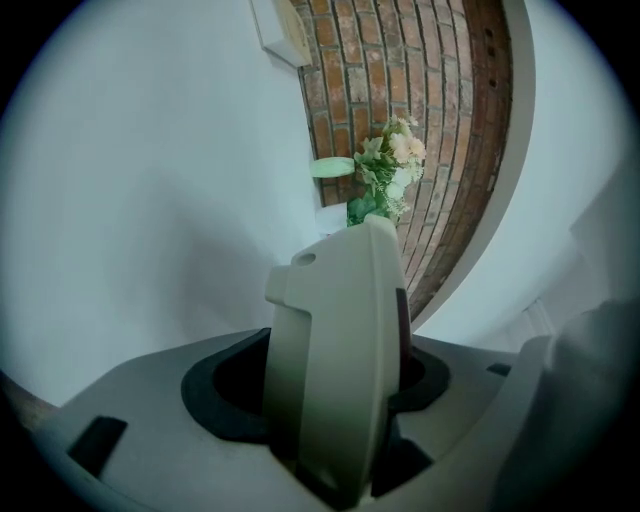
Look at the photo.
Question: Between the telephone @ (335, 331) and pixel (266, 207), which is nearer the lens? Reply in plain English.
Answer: Of pixel (266, 207) and the telephone @ (335, 331), nearest the camera position is the telephone @ (335, 331).

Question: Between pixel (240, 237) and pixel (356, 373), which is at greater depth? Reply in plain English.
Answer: Seen from the camera, of pixel (240, 237) and pixel (356, 373) the further one is pixel (240, 237).

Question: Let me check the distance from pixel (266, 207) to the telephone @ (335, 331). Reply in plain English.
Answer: Pixel (266, 207) and the telephone @ (335, 331) sit about 17.6 centimetres from each other.

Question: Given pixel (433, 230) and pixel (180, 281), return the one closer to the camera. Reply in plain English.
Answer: Out of pixel (433, 230) and pixel (180, 281), closest to the camera is pixel (180, 281).

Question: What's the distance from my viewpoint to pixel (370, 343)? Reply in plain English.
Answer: Pixel (370, 343) lies at roughly 6.8 centimetres from the camera.

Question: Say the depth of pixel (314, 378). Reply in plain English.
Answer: Looking through the camera, pixel (314, 378) is about 7.3 centimetres away.

